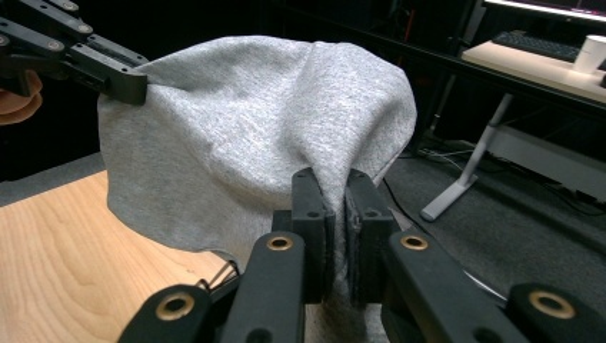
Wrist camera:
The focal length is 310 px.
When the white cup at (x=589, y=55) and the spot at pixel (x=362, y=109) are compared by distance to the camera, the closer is the spot at pixel (x=362, y=109).
